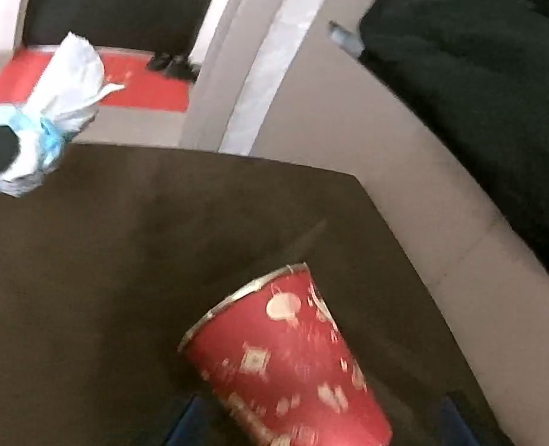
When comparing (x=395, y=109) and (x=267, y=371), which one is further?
(x=395, y=109)

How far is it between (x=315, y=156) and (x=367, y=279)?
27.4cm

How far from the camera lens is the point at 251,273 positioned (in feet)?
0.767

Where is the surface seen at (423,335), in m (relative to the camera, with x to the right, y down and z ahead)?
(0.111, 0.082, 0.246)

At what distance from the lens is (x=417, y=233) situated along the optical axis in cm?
32.0

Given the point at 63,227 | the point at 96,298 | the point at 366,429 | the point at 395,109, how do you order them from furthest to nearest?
the point at 395,109
the point at 63,227
the point at 96,298
the point at 366,429

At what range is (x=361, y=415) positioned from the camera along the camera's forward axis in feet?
0.405

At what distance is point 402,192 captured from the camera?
34.5cm

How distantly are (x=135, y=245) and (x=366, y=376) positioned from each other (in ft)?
0.537

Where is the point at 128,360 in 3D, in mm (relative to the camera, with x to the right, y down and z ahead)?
(-74, 64, 162)

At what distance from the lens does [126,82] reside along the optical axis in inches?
59.89

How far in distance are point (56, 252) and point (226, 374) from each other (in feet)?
0.451

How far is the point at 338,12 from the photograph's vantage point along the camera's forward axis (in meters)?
0.507

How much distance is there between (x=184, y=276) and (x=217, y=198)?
84 millimetres

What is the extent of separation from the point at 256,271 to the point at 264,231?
4.1 cm

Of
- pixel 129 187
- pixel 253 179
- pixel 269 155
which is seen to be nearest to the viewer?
pixel 129 187

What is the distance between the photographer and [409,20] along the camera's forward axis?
0.338 metres

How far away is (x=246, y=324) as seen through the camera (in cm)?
12.9

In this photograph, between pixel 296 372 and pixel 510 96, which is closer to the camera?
pixel 296 372

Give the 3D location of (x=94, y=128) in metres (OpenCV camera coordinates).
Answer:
(-0.653, -0.370, 1.193)

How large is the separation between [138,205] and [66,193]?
56 millimetres

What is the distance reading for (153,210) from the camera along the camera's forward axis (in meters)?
0.247

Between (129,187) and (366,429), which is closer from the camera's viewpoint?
(366,429)
